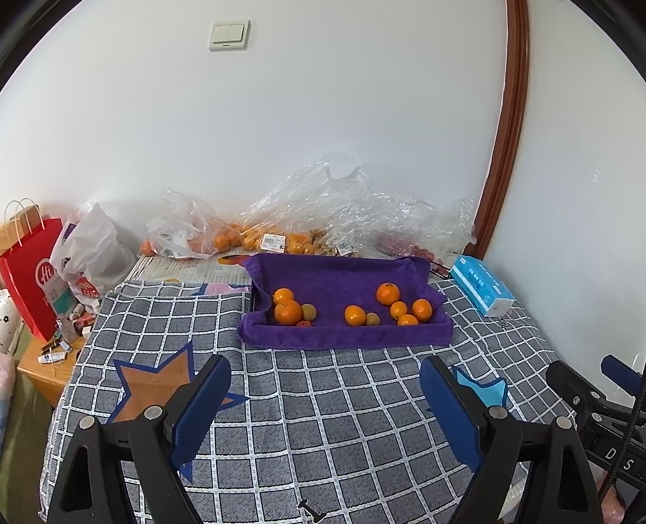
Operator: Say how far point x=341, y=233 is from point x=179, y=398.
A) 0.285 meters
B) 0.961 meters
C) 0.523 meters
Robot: C
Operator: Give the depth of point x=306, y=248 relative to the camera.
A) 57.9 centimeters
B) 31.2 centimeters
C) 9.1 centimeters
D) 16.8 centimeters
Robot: A
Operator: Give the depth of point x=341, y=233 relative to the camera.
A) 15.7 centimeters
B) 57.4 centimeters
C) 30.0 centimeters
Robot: B
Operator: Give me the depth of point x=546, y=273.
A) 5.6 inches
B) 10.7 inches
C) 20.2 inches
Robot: C
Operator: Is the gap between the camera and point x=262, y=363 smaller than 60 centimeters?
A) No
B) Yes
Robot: B
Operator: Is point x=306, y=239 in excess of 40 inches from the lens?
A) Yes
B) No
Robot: B
